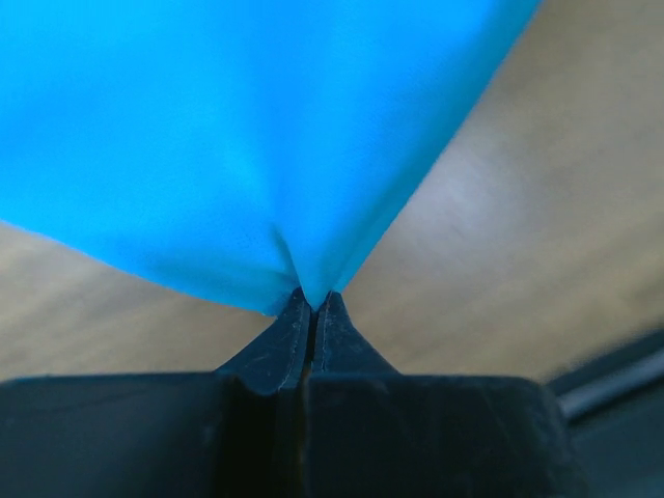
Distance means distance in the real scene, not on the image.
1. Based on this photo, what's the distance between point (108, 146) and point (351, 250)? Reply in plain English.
My estimate is 8.8 centimetres.
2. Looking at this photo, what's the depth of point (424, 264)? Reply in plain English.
15.3 centimetres, roughly.
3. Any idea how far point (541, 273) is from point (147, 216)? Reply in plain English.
About 14.7 centimetres.
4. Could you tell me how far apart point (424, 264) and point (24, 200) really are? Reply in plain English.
approx 14.1 centimetres
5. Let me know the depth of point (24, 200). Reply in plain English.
It's about 13.5 centimetres away.
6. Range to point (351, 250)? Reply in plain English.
The depth is 14.5 centimetres.
